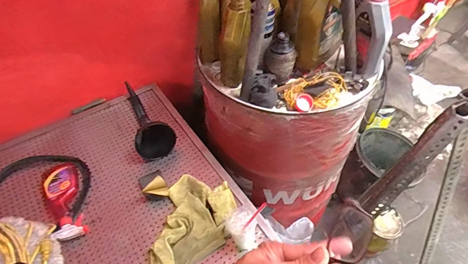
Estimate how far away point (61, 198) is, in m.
0.90
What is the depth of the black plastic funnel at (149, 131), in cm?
109.5
